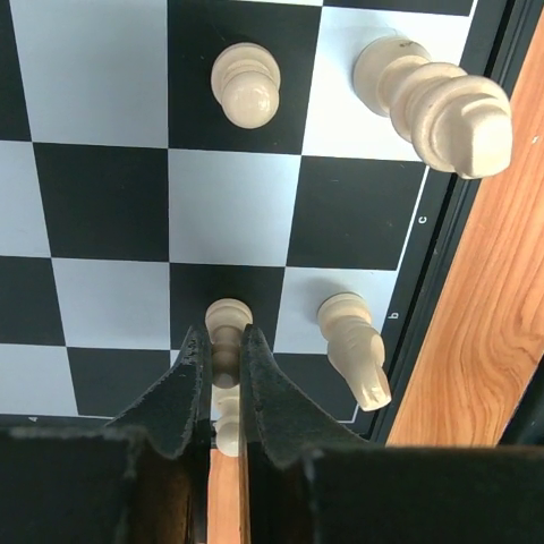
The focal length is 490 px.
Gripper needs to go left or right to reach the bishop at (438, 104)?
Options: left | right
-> right
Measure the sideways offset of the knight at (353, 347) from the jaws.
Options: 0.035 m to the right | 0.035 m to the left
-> 0.035 m to the right
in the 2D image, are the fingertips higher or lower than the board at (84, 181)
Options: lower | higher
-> lower
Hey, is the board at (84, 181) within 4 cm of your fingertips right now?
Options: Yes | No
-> No
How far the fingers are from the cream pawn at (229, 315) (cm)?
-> 0.6 cm
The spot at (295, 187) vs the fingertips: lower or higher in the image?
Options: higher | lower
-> higher
